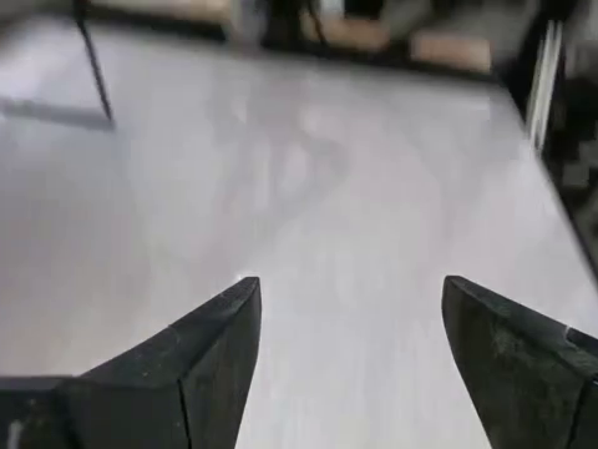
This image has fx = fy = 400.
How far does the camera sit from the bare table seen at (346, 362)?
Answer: Its depth is about 11.9 inches.
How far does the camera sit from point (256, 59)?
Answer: Its depth is about 23.0 inches.
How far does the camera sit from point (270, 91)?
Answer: Its depth is about 20.9 inches.
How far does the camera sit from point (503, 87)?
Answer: Its depth is about 23.9 inches.
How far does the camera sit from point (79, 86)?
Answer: Its depth is about 19.3 inches.
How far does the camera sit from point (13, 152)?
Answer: Its depth is about 16.1 inches.
